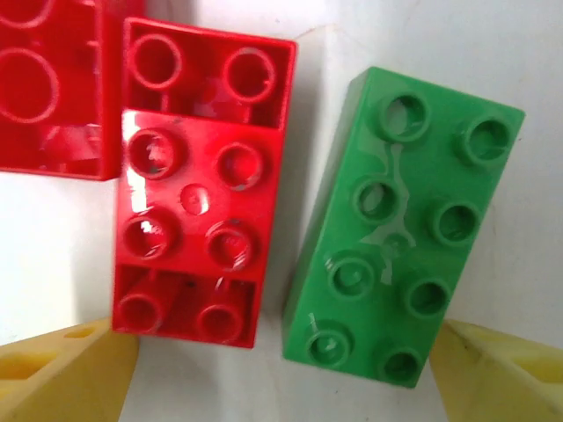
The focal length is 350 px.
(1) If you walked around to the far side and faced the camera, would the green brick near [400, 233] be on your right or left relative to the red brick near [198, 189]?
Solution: left
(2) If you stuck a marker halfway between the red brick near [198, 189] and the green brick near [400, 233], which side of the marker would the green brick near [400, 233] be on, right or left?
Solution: right
